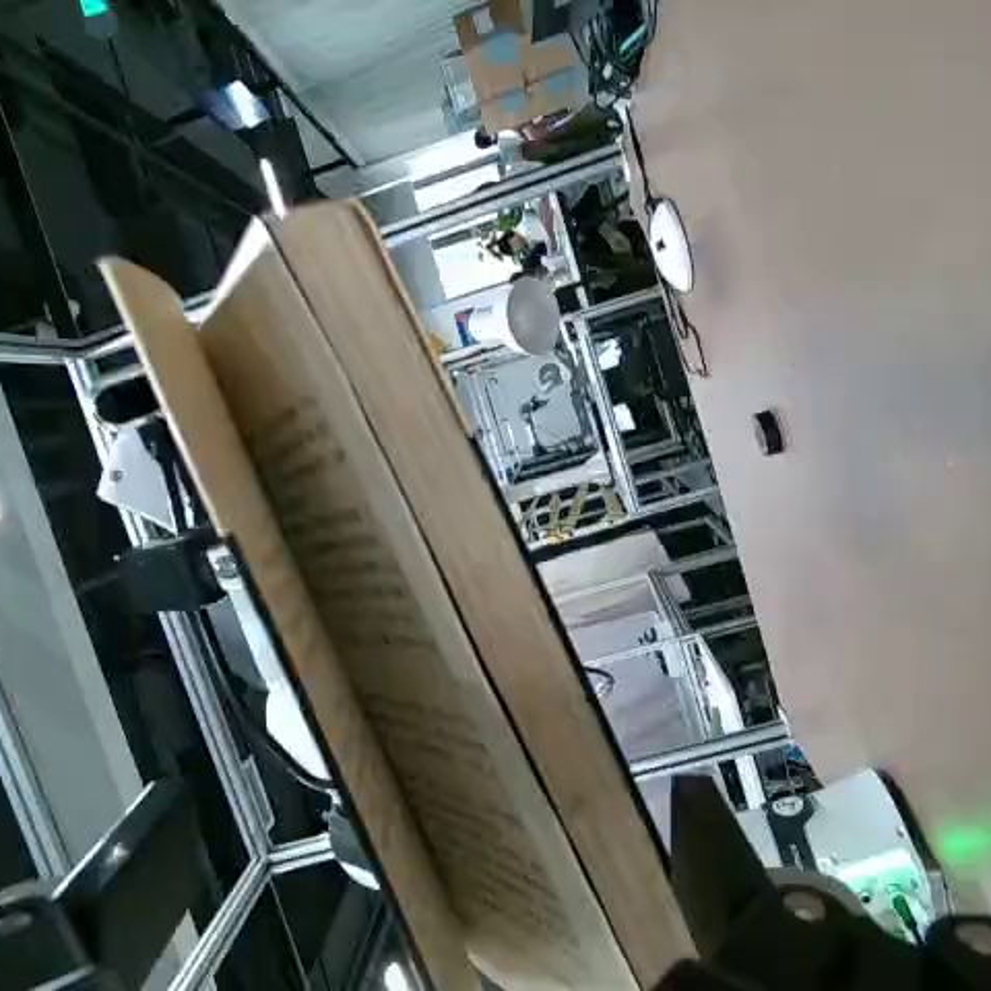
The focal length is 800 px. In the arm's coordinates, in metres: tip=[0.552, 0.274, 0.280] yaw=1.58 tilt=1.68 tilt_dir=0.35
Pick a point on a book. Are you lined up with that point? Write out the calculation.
Book: at (323, 434)
Going straight down, the gripper lands at: (501, 764)
Offset right in the picture ≈ -0.063 m
Offset up in the picture ≈ -0.032 m, ignoring height (the point only appears above the landing spot because of the viewpoint)
Picture right, in the arm's axes = (cos(yaw), sin(yaw)) = (cos(1.58), sin(1.58)) = (-0.009, 1.000)
Picture up, in the arm's axes = (-sin(yaw), cos(yaw)) = (-1.000, -0.009)
Move = offset right × picture right + offset up × picture up = -0.063 × (-0.009, 1.000) + (-0.032) × (-1.000, -0.009) = (0.033, -0.063) m
Target = tip + move = (0.552, 0.274) + (0.033, -0.063) = (0.585, 0.211) m
Distance to move = √(0.033² + (-0.063)²) = 0.071 m
Lined up (within 0.02 m)? 0.071 ≥ 0.02, so no
